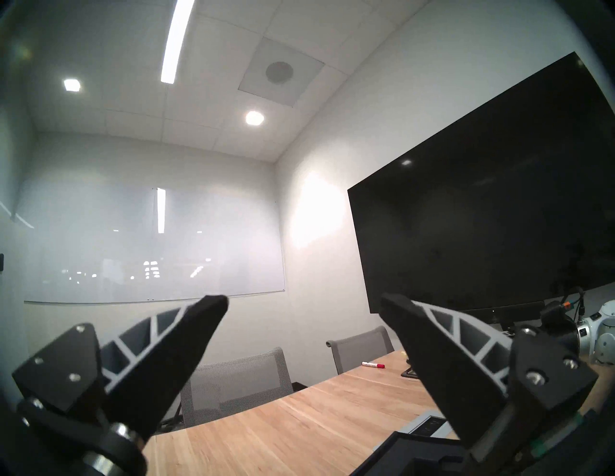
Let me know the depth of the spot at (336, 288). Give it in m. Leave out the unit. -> 2.13
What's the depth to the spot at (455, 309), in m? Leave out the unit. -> 1.13
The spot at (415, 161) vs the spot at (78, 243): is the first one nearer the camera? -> yep
